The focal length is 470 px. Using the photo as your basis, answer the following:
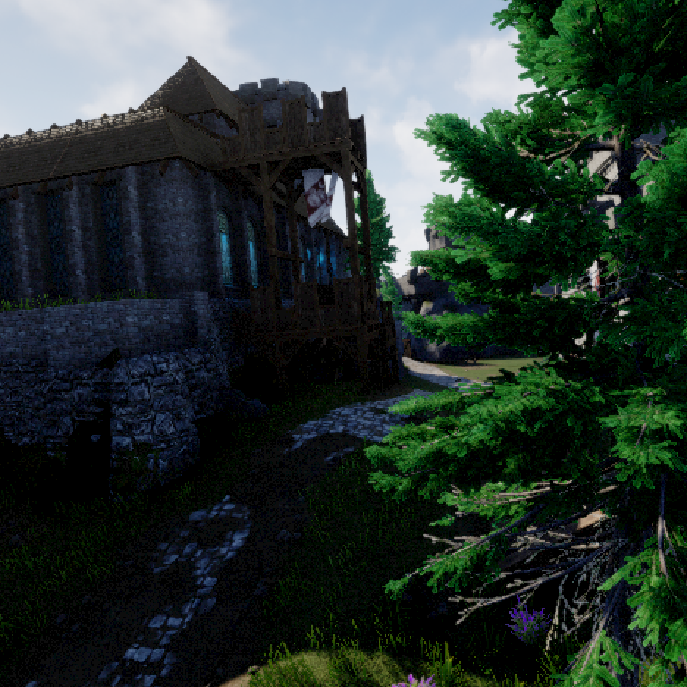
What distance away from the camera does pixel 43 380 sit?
662 inches

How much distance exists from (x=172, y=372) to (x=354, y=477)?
23.9 feet

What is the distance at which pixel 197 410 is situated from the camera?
1725cm

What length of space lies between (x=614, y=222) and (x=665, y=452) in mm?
27516

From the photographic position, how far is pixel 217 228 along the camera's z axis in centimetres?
2211

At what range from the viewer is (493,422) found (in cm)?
320

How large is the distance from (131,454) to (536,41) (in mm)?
14778

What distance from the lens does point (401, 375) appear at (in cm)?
4324

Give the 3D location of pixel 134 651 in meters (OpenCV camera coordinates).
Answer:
(-4.01, 5.90, 9.57)

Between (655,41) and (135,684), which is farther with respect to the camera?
(135,684)

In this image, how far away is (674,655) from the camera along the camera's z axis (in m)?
2.51

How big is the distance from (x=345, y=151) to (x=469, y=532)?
618 inches

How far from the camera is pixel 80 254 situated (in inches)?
834

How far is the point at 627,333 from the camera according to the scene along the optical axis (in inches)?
138

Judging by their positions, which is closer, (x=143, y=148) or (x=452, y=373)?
(x=143, y=148)

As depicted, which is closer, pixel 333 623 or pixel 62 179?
pixel 333 623

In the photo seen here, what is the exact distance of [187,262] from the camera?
20.4 m

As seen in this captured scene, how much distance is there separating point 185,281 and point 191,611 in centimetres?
1366

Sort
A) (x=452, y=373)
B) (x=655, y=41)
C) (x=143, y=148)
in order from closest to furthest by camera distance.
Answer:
(x=655, y=41) < (x=143, y=148) < (x=452, y=373)

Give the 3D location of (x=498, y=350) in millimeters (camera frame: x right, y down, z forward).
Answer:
(19041, 677, 56831)

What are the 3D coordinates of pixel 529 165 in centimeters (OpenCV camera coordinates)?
(156, -150, 381)

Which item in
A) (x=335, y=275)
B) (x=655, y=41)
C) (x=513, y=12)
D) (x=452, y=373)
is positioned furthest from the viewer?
(x=452, y=373)

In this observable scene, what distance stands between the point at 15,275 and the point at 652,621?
26.4 m
